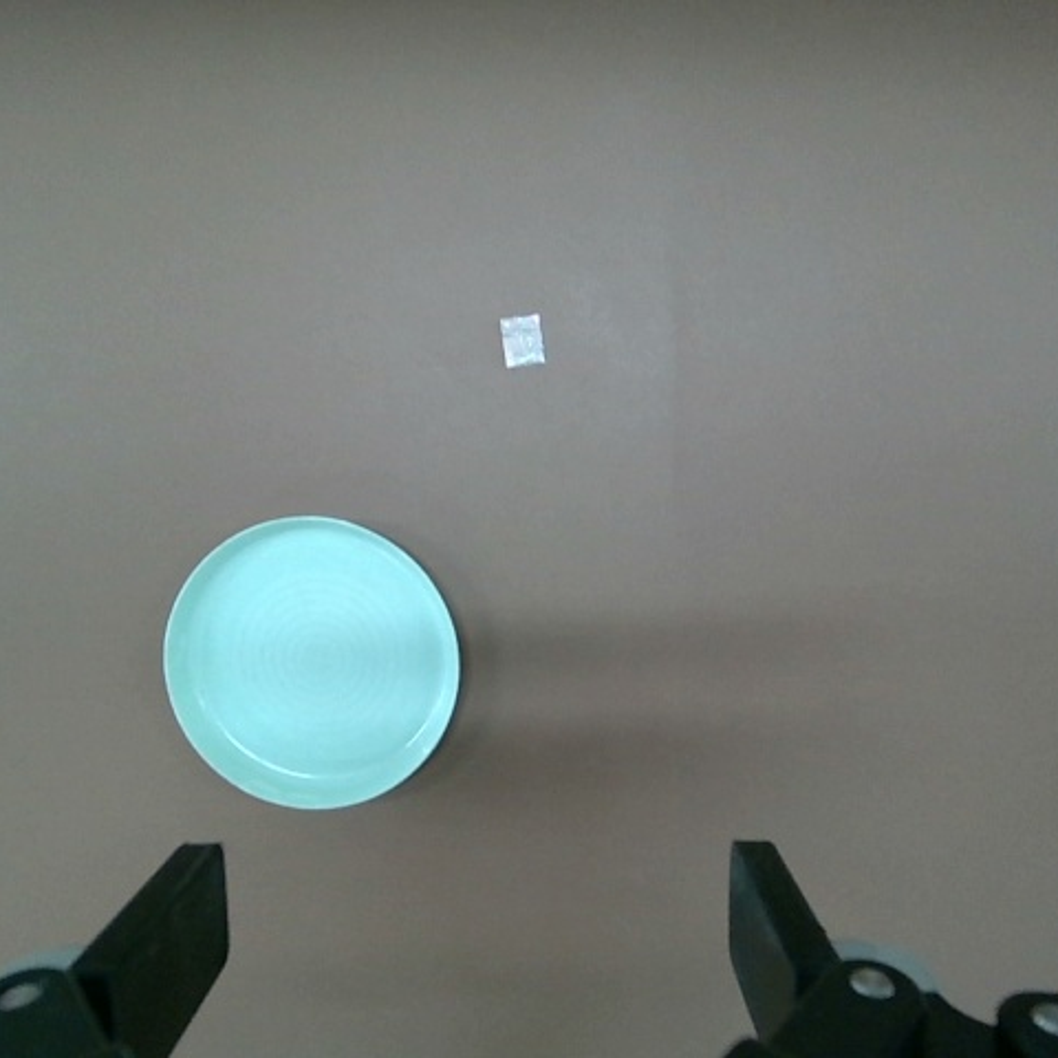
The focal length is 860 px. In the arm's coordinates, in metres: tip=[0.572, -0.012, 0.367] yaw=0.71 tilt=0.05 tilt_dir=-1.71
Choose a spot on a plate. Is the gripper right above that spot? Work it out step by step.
Plate: at (309, 638)
Going straight down, the gripper lands at: (539, 566)
Gap right in the picture ≈ -0.145 m
Gap up in the picture ≈ -0.041 m
Picture right, in the arm's axes = (cos(yaw), sin(yaw)) = (cos(0.71), sin(0.71)) = (0.758, 0.652)
Picture up, in the arm's axes = (-sin(yaw), cos(yaw)) = (-0.652, 0.758)
Move = gap right × picture right + gap up × picture up = -0.145 × (0.758, 0.652) + (-0.041) × (-0.652, 0.758) = (-0.083, -0.126) m
New position = tip + move = (0.572, -0.012) + (-0.083, -0.126) = (0.489, -0.138) m
Length of the move = √((-0.083)² + (-0.126)²) = 0.151 m
Lined up (within 0.02 m)? 0.151 ≥ 0.02, so no
